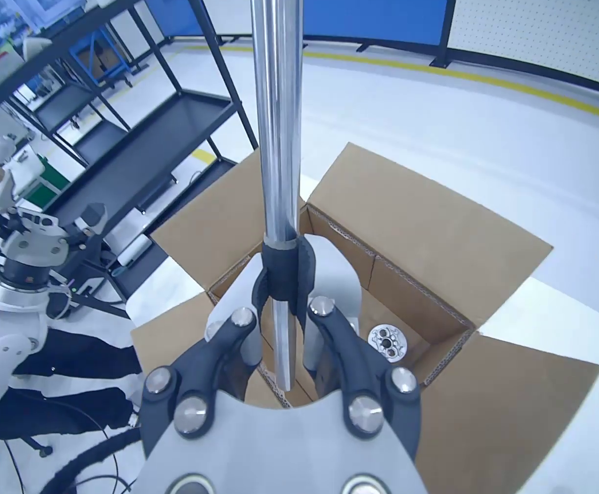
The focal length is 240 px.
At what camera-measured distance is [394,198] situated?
0.342m

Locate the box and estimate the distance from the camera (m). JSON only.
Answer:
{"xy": [424, 220], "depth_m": 0.319}

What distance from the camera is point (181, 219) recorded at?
34.9cm

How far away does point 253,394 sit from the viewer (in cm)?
29.0

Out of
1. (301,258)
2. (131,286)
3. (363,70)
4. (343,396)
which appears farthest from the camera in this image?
(363,70)

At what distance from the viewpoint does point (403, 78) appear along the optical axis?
6.019ft

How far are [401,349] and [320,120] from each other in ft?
5.966

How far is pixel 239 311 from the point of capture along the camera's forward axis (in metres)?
0.086

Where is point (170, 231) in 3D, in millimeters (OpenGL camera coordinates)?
(-195, 21, -346)

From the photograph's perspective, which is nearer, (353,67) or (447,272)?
(447,272)

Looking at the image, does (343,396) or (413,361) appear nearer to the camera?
(343,396)

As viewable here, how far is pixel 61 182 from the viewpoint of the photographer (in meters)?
1.425

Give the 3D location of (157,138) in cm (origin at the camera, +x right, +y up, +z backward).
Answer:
(-46.6, 35.2, -73.6)

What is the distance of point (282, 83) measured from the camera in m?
0.073

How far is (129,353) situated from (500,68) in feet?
9.877

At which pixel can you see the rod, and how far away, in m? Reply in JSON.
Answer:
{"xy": [276, 131], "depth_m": 0.082}

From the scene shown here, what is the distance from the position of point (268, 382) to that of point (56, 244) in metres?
0.367

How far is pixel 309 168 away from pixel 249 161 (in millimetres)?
1266

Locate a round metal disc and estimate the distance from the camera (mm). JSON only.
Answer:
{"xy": [387, 344], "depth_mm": 380}

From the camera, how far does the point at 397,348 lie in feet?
1.222
